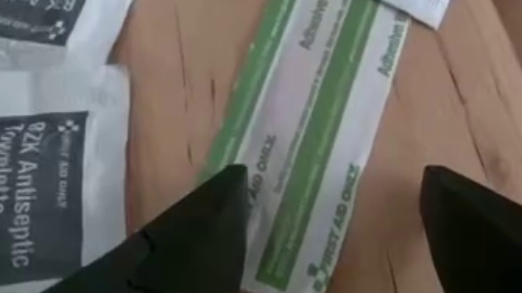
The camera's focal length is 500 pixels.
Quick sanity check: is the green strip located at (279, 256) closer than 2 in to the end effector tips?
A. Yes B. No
A

